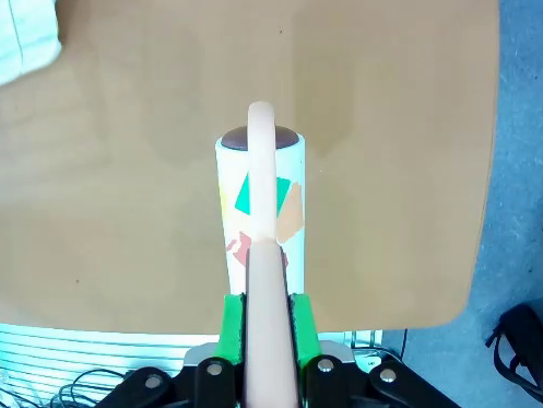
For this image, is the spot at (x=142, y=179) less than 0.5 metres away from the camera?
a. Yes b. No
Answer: a.
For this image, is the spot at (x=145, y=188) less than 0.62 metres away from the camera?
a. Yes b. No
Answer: a.
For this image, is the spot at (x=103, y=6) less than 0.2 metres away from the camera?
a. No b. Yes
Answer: a.
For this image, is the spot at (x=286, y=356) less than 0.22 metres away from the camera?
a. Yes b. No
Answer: a.
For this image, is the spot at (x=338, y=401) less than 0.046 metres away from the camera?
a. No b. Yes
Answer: a.
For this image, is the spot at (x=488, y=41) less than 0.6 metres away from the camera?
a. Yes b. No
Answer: a.
